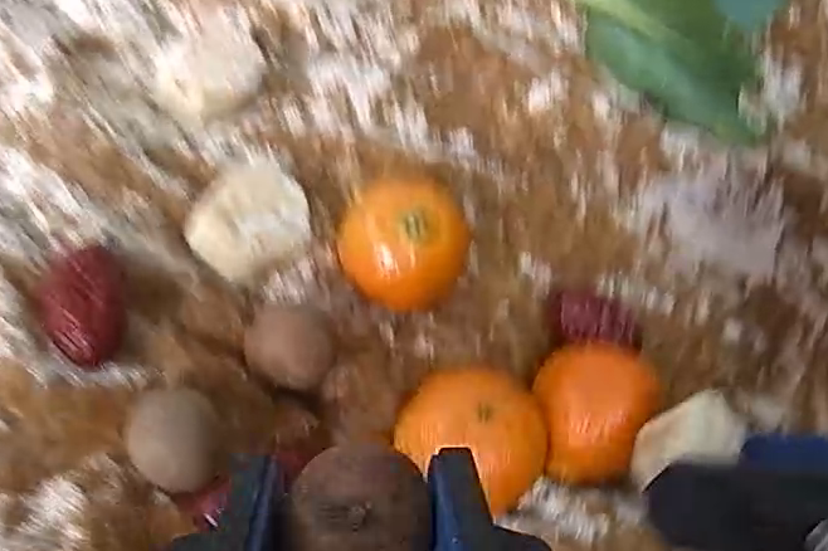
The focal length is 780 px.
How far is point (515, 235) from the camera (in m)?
0.221
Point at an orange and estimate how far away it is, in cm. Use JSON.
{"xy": [477, 409], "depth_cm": 17.1}
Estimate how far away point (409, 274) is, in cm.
19.3
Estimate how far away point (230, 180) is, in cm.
19.6
